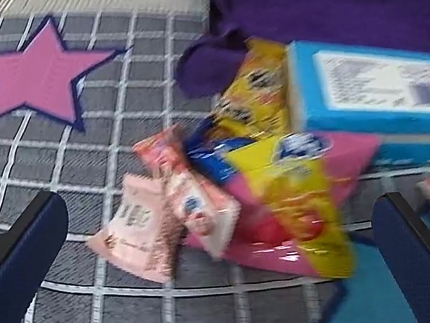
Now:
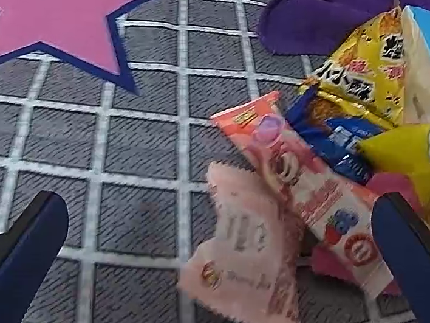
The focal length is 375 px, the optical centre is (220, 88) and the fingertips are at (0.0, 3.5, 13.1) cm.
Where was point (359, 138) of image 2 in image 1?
[228, 152]
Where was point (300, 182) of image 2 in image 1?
[171, 181]
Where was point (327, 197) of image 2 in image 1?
[183, 189]
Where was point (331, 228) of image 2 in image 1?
[185, 210]
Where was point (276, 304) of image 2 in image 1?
[152, 262]
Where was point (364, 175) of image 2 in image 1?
[223, 177]
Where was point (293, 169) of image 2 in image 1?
[168, 173]
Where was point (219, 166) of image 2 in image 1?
[129, 176]
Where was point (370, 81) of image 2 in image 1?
[250, 107]
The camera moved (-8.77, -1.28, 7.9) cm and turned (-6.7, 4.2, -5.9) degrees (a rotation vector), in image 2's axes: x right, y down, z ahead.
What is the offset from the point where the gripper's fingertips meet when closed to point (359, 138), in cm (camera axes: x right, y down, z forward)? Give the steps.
Match in image 1: (228, 152)
Lens distortion: small
Without the rotation = (228, 152) rotated by (6.7, -4.2, 5.9) degrees = (196, 107)
Parallax in x = 196 − 359 = -163 px
Pixels from centre = 196 − 220 = -24 px
Depth = (focal length × move right − pixels from centre × move ahead) / parallax = (375 × (-8.77) − (-24) × 7.9) / (-163) = (-3288.75 − (-189.6)) / (-163) = -3099.15 / (-163) = 19.0 cm
Right of the camera ≈ 7.5 cm
Down from the camera ≈ 2.7 cm
From the fingertips = (right, down, depth) − fingertips = (7.5, 2.7, 19.0) − (0.0, 3.5, 13.1) = (7.5, -0.8, 5.9) cm
Would the fingertips close on that exact spot? no
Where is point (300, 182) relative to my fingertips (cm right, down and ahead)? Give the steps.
Match in image 1: (171, 181)
Lens distortion: small
Without the rotation = (171, 181) rotated by (6.7, -4.2, 5.9) degrees = (137, 130)
Parallax in x = 137 − 300 = -163 px
Pixels from centre = 137 − 220 = -83 px
Depth = (focal length × move right − pixels from centre × move ahead) / parallax = (375 × (-8.77) − (-83) × 7.9) / (-163) = (-3288.75 − (-655.7)) / (-163) = -2633.05 / (-163) = 16.2 cm
Right of the camera ≈ 3.6 cm
Down from the camera ≈ 4.2 cm
From the fingertips = (right, down, depth) − fingertips = (3.6, 4.2, 16.2) − (0.0, 3.5, 13.1) = (3.6, 0.7, 3.1) cm
Would the fingertips close on that exact spot? no
